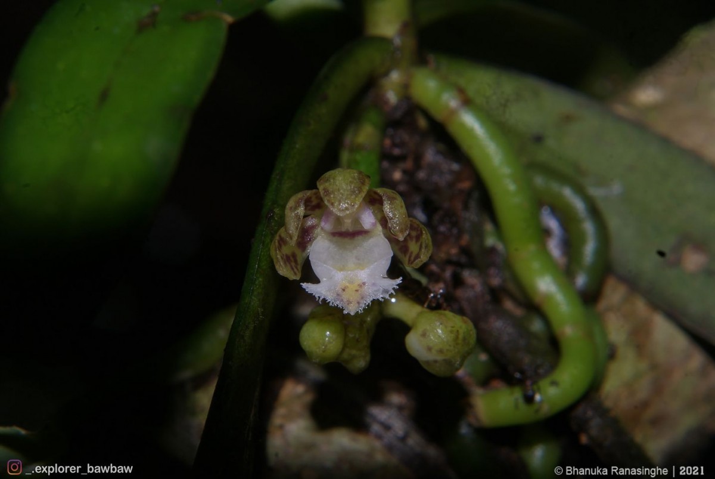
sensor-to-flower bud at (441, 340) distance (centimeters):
5
